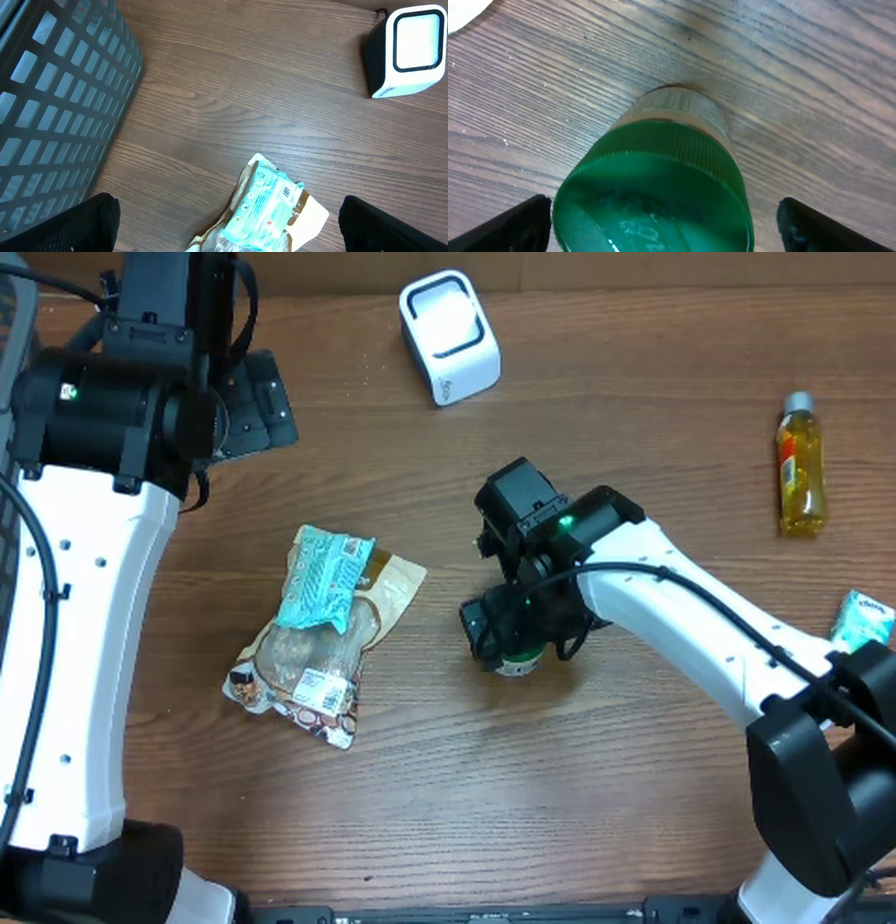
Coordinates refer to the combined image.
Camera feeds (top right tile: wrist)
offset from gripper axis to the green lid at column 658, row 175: Left: 0.3 cm, then up: 3.3 cm.
